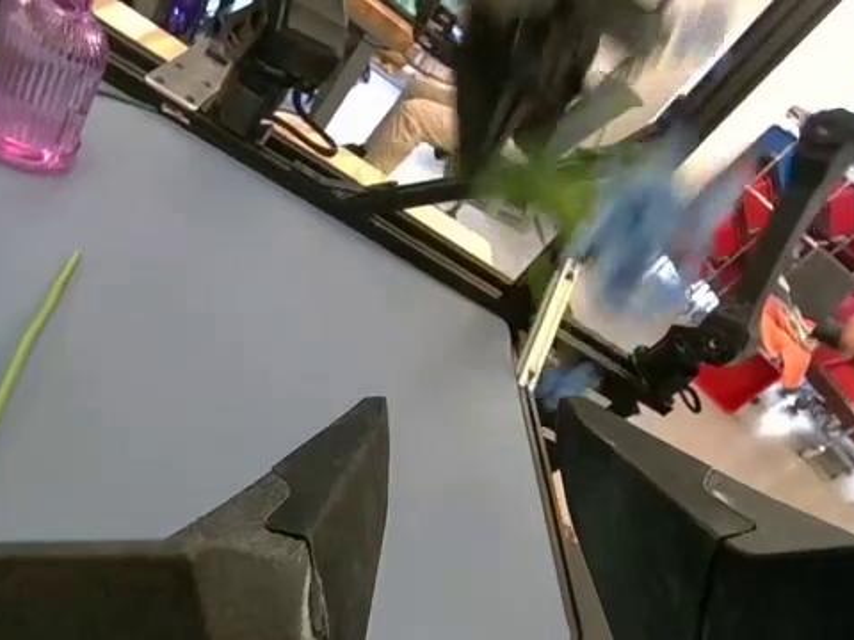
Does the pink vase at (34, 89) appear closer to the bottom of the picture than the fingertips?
no
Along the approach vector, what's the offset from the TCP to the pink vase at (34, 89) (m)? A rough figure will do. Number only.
0.29
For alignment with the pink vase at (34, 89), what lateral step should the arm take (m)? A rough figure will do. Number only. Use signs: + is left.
0.25
